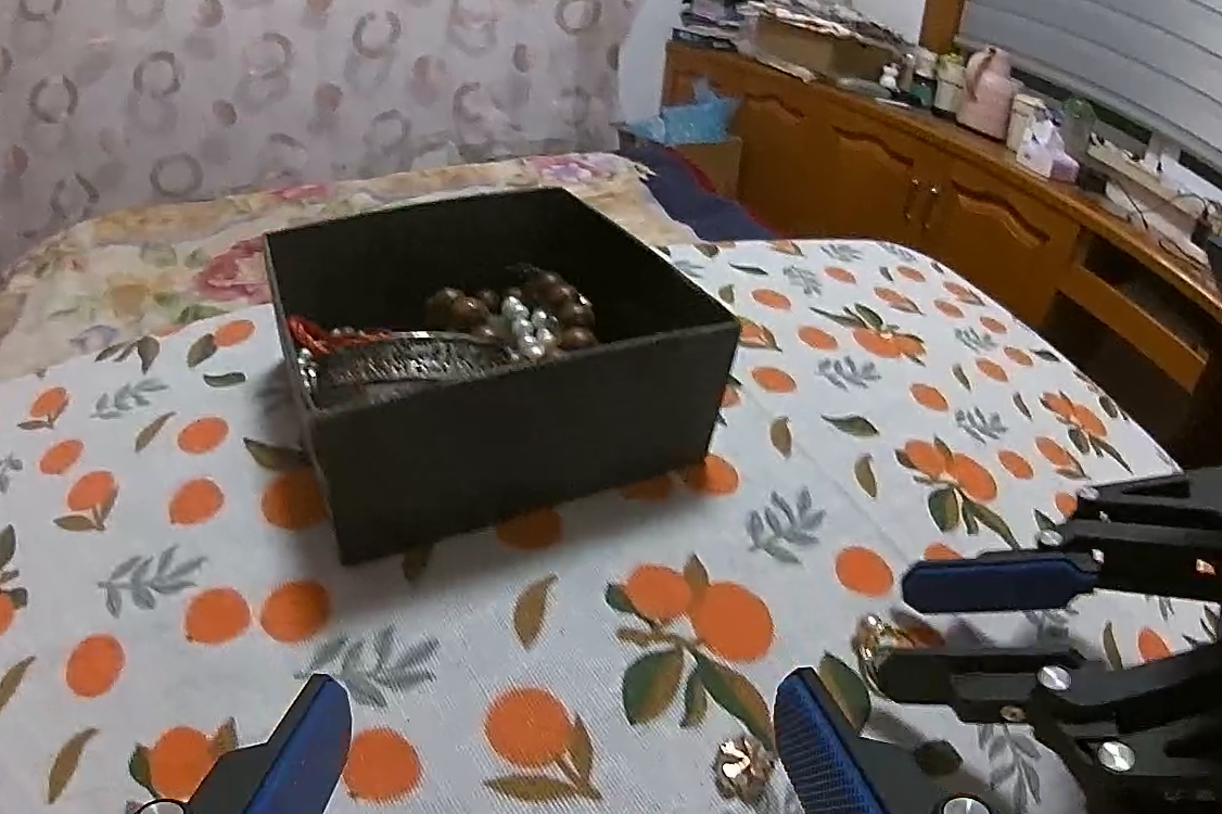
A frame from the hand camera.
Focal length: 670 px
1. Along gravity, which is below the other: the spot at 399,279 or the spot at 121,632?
spot at 121,632
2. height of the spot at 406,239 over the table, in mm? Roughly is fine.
43
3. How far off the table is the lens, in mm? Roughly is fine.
151
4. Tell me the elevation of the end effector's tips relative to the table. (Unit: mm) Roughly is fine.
33
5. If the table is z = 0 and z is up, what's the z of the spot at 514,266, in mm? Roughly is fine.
24
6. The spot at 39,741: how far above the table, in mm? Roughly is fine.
0
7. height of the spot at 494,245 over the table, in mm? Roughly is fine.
35
